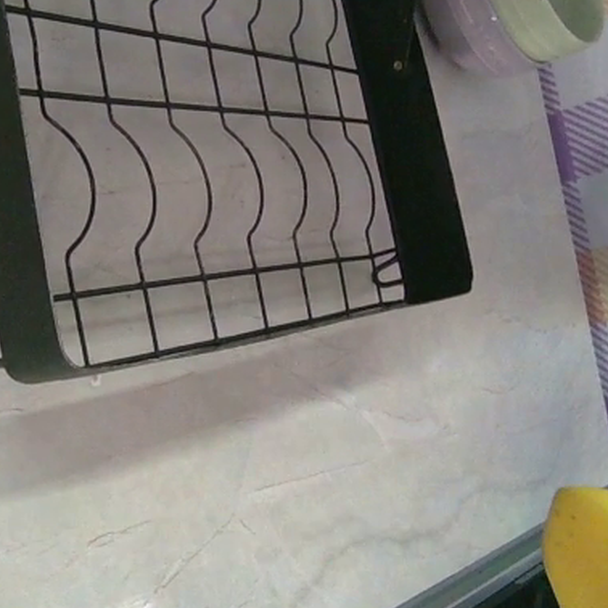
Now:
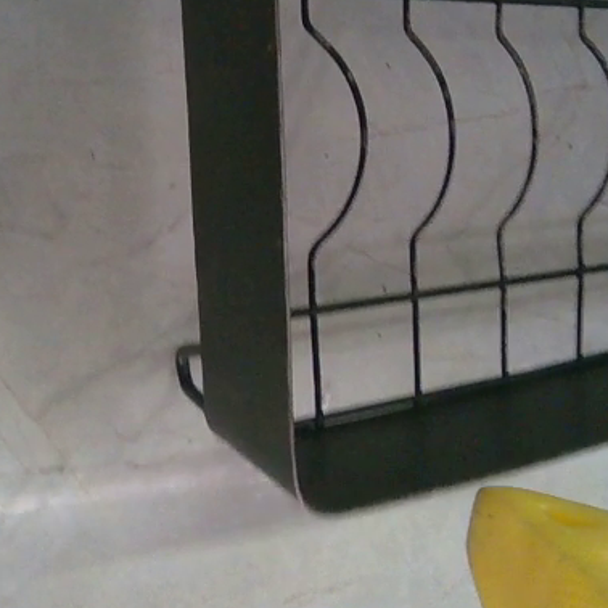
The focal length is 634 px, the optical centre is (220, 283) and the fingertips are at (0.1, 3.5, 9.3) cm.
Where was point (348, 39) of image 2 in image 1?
[78, 130]
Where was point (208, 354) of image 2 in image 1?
[1, 319]
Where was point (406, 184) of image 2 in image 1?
[130, 224]
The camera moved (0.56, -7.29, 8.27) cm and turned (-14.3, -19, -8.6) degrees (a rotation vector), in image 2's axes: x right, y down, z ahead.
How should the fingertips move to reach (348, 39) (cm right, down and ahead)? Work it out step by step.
Same point in image 1: (78, 130)
Lens distortion: small
Without the rotation = (78, 130) rotated by (14.3, 19, 8.6) degrees = (327, -55)
Parallax in y = -55 - 39 = -94 px
Pixels from centre = -55 - 283 = -338 px
Depth = (focal length * move down - pixels from centre * move ahead) / parallax = (634 * (-7.29) - (-338) * 8.27) / (-94) = (-4621.86 - (-2795.26)) / (-94) = -1826.6 / (-94) = 19.4 cm
Right of the camera = (x - centre x) * depth / focal length = (348 - 220) * 19.4 / 634 = 3.9 cm
Down from the camera = (y - centre y) * depth / focal length = (39 - 283) * 19.4 / 634 = -7.5 cm
From the fingertips = (right, down, depth) - fingertips = (3.9, -7.5, 19.4) - (0.1, 3.5, 9.3) = (3.8, -11.0, 10.1) cm
Between the fingers? no
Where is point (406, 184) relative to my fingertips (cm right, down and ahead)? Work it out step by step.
Same point in image 1: (130, 224)
Lens distortion: small
Without the rotation = (130, 224) rotated by (14.3, 19, 8.6) degrees = (367, 57)
Parallax in y = 57 - 184 = -127 px
Pixels from centre = 57 - 283 = -226 px
Depth = (focal length * move down - pixels from centre * move ahead) / parallax = (634 * (-7.29) - (-226) * 8.27) / (-127) = (-4621.86 - (-1869.02)) / (-127) = -2752.84 / (-127) = 21.7 cm
Right of the camera = (x - centre x) * depth / focal length = (406 - 220) * 21.7 / 634 = 6.4 cm
Down from the camera = (y - centre y) * depth / focal length = (184 - 283) * 21.7 / 634 = -3.4 cm
From the fingertips = (right, down, depth) - fingertips = (6.4, -3.4, 21.7) - (0.1, 3.5, 9.3) = (6.3, -6.9, 12.4) cm
Between the fingers? no
